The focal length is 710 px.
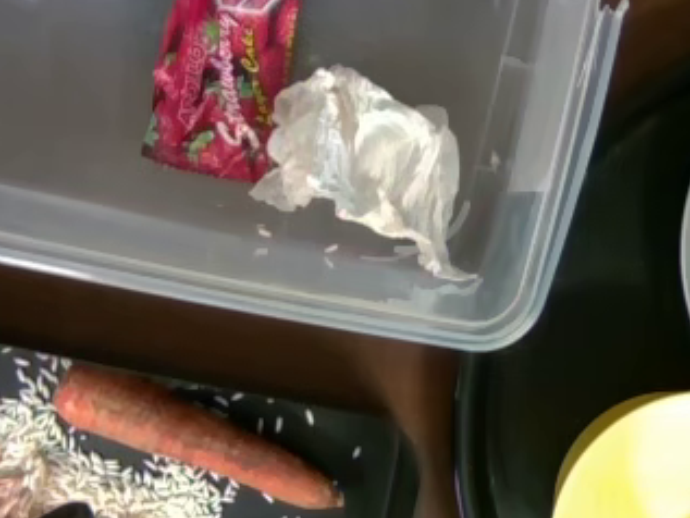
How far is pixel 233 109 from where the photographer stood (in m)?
0.300

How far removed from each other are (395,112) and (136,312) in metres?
0.146

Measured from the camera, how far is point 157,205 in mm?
321

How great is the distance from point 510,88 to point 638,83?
5.7cm

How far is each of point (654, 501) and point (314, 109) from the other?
0.227m

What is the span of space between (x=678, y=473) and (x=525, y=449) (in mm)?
71

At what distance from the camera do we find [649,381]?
0.997ft

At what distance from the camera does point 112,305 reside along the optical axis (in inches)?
12.90

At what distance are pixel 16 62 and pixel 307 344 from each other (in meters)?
0.171

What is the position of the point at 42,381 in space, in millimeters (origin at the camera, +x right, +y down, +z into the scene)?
(-131, 54, 330)

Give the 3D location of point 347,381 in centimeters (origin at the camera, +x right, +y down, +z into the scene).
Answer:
(0.2, 5.5, 32.0)

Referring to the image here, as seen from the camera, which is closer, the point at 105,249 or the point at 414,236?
the point at 414,236

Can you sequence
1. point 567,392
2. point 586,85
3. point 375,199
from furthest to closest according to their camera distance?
point 567,392
point 375,199
point 586,85

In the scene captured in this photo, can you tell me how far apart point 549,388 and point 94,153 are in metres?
0.223

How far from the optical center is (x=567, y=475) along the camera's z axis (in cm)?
28.4

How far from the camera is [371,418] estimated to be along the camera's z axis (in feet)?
1.038

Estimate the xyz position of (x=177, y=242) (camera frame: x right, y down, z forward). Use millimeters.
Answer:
(-71, -7, 319)

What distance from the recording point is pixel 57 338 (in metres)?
0.331

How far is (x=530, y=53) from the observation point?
30.0cm

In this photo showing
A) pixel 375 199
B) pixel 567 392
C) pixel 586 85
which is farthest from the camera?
pixel 567 392

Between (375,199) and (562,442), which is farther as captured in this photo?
(562,442)

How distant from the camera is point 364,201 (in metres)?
0.283

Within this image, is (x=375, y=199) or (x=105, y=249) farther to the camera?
(x=105, y=249)
